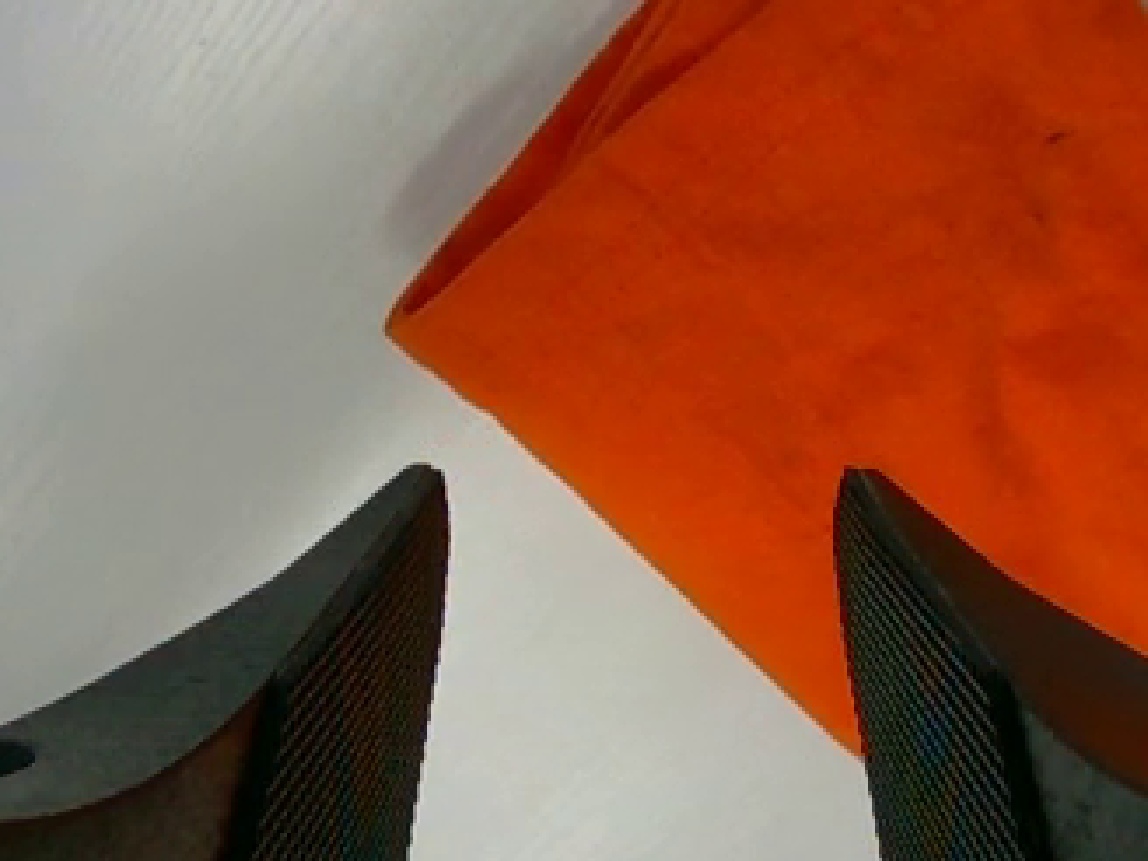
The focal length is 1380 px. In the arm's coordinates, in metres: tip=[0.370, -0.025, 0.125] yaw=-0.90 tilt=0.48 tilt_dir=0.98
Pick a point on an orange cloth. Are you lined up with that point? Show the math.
Orange cloth: pixel (901, 208)
Going straight down, the gripper lands at: (730, 212)
Gap right in the image ≈ 0.029 m
Gap up in the image ≈ 0.001 m
Image right, in the arm's axes = (cos(yaw), sin(yaw)) = (cos(-0.90), sin(-0.90)) = (0.622, -0.783)
Image up, in the arm's axes = (-sin(yaw), cos(yaw)) = (0.783, 0.622)
Move = gap right * image right + gap up * image up = 0.029 * (0.622, -0.783) + 0.001 * (0.783, 0.622) = (0.019, -0.022) m
New position = tip + move = (0.370, -0.025) + (0.019, -0.022) = (0.389, -0.047) m
Distance to move = sqrt(0.019^2 + (-0.022)^2) = 0.029 m
Lined up (within 0.02 m)? 0.029 >= 0.02, so no
